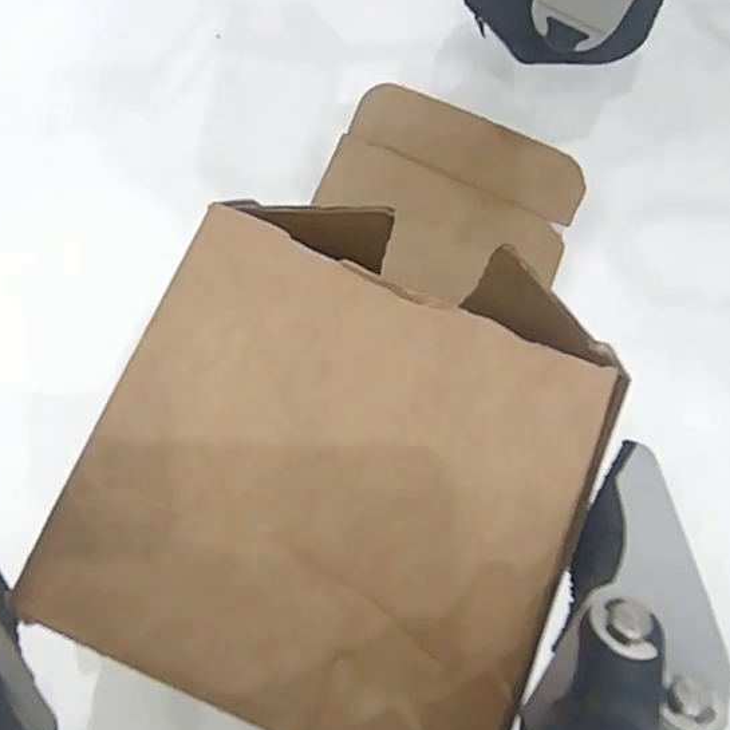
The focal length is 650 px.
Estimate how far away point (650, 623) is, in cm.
8.1
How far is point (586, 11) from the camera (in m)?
0.15
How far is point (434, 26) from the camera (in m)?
0.23
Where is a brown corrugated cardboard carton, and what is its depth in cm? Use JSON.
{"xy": [318, 513], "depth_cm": 9.9}
